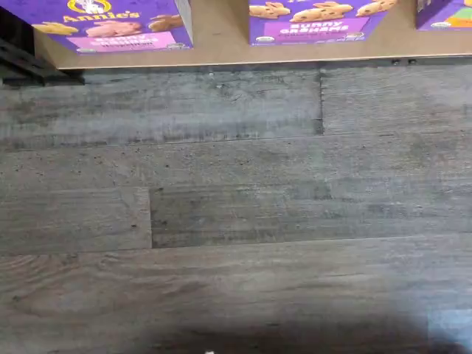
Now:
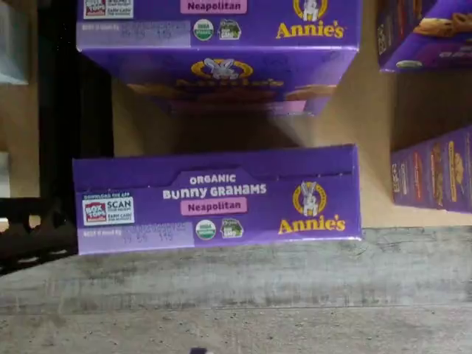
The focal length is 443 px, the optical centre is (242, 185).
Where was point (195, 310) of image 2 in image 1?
[106, 146]
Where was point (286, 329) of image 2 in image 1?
[179, 159]
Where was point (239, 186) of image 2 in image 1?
out of view
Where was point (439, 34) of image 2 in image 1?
out of view
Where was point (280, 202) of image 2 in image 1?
out of view
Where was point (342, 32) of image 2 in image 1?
out of view
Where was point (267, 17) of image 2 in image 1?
out of view
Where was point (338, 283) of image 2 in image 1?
[218, 123]
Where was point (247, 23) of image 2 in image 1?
out of view
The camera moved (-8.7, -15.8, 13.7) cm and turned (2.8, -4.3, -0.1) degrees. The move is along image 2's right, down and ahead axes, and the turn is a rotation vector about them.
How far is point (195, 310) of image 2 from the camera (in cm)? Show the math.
Match in image 1: (106, 146)
Lens distortion: small
Without the rotation = (106, 146) rotated by (-2.8, 4.3, 0.1) degrees = (142, 168)
Parallax in y = 168 - 310 = -142 px
Pixels from centre = 168 - 185 = -17 px
Depth = (focal length × move down - pixels from centre × move ahead) / parallax = (443 × (-15.8) - (-17) × 13.7) / (-142) = (-6999.4 - (-232.9)) / (-142) = -6766.5 / (-142) = 47.7 cm
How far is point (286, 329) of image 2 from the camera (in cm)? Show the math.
Match in image 1: (179, 159)
Lens distortion: small
Without the rotation = (179, 159) rotated by (-2.8, 4.3, 0.1) degrees = (213, 181)
Parallax in y = 181 - 329 = -148 px
Pixels from centre = 181 - 185 = -4 px
Depth = (focal length × move down - pixels from centre × move ahead) / parallax = (443 × (-15.8) - (-4) × 13.7) / (-148) = (-6999.4 - (-54.8)) / (-148) = -6944.6 / (-148) = 46.9 cm
